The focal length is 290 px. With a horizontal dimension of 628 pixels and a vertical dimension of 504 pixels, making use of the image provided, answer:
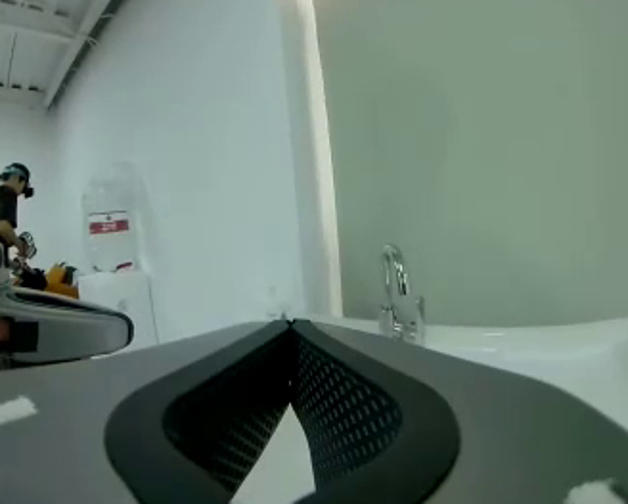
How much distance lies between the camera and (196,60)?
3.043 ft

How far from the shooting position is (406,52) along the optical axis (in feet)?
2.192

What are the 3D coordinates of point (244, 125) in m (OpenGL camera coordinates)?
(-0.223, 0.396, -0.840)

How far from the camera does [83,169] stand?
1.901m

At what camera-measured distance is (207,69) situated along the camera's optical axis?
35.34 inches

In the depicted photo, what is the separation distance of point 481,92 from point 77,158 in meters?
2.890

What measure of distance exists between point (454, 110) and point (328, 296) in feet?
2.132

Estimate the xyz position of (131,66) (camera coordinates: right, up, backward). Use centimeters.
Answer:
(-107.3, 103.2, -126.1)

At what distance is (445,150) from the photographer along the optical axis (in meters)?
0.684

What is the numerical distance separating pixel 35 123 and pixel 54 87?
0.695 metres

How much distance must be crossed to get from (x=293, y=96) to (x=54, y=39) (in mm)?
2613

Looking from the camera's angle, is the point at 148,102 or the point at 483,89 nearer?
the point at 483,89

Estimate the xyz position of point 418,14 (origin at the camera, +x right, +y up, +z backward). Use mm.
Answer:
(311, 651, -619)

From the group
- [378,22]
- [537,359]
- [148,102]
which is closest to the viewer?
[537,359]

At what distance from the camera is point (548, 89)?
0.513 meters

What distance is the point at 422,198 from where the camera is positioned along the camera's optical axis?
2.437ft

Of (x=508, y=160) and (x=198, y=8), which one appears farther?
(x=198, y=8)

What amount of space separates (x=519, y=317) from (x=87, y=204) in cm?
175.7

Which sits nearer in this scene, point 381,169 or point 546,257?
point 546,257

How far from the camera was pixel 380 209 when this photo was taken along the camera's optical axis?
0.815 m

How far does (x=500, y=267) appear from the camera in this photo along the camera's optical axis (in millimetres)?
670

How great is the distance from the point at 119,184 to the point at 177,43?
76.0 cm

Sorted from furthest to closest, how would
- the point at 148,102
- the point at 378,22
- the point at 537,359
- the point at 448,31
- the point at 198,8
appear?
the point at 148,102, the point at 198,8, the point at 378,22, the point at 448,31, the point at 537,359
